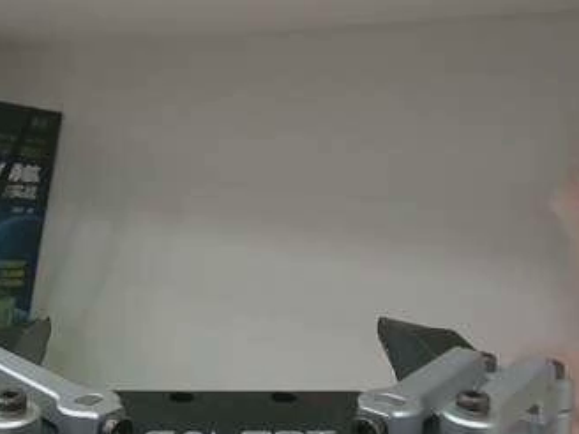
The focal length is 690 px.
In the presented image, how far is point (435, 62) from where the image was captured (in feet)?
1.623

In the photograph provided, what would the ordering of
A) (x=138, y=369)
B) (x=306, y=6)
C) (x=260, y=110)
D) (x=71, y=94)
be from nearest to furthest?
1. (x=306, y=6)
2. (x=260, y=110)
3. (x=138, y=369)
4. (x=71, y=94)

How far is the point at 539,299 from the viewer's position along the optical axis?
462 mm

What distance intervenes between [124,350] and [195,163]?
0.599ft

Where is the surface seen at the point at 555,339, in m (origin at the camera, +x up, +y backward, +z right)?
(-0.074, -0.455, 0.159)

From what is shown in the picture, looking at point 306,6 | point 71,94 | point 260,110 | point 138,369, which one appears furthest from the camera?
point 71,94

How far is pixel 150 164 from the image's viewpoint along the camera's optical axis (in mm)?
611

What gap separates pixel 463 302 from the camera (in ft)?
1.586

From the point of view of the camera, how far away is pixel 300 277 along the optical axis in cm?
53.9

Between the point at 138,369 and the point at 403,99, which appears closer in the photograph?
the point at 403,99

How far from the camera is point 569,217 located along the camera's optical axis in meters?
0.388

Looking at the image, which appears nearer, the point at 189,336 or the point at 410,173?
the point at 410,173

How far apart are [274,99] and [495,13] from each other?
0.571ft

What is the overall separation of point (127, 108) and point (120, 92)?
1.8cm

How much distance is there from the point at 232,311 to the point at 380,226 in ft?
0.466

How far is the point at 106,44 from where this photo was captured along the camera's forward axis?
0.633 meters

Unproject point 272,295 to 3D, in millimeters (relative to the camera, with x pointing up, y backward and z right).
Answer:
(-61, -550, -15)

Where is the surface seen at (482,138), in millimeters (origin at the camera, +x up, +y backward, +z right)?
(53, -480, 126)

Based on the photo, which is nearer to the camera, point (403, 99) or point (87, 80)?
point (403, 99)

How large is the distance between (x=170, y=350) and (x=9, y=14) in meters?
0.318

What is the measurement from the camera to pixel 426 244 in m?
0.495

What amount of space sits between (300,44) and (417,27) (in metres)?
0.091

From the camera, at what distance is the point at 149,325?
0.606 metres
